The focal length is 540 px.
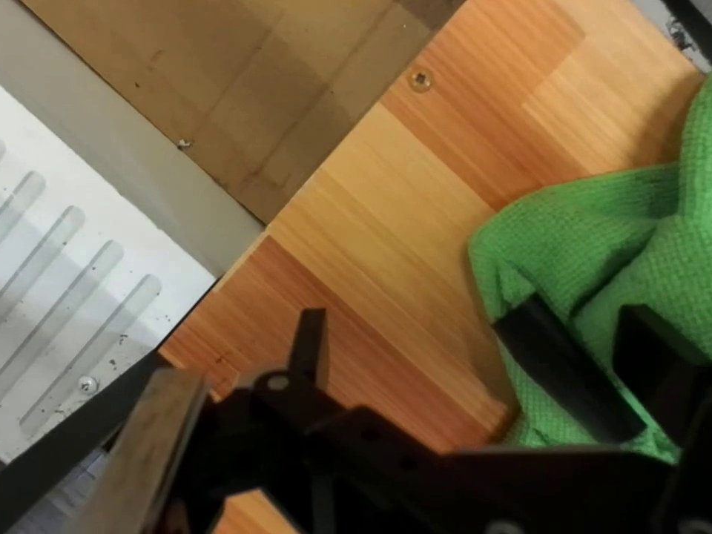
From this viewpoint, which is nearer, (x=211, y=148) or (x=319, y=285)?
(x=319, y=285)

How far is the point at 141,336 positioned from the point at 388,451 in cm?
15.4

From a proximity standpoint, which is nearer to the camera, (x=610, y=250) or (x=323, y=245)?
(x=610, y=250)

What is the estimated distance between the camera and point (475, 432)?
0.681 ft

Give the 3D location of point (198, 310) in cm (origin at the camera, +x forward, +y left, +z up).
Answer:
(21.0, 6.0, -1.7)

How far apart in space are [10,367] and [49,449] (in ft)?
0.301

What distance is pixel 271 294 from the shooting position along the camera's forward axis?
206 millimetres

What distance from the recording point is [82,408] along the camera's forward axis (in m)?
0.165

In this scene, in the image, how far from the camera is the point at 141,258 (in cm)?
20.7

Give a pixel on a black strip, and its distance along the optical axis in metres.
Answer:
(568, 371), 0.165 metres

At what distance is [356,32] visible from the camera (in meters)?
0.270

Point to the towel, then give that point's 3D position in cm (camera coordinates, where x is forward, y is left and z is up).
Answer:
(710, 259), at (14.8, -10.0, 0.2)

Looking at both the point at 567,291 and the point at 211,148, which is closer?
the point at 567,291

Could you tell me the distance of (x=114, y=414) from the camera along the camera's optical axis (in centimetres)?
17.1

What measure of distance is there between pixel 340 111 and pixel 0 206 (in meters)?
0.155

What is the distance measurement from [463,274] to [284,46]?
162 millimetres

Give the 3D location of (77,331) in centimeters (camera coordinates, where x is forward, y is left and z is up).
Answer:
(21.4, 10.6, -2.5)

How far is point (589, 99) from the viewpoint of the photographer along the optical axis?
179mm

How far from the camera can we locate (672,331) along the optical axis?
134 millimetres
